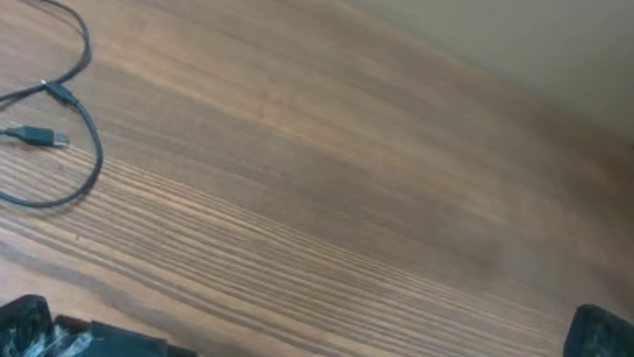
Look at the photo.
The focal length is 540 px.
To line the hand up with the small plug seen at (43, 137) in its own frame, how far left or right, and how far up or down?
left 0.235 m, then down 0.129 m
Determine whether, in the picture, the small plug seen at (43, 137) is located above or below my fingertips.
above
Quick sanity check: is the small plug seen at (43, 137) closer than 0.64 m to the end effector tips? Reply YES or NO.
YES
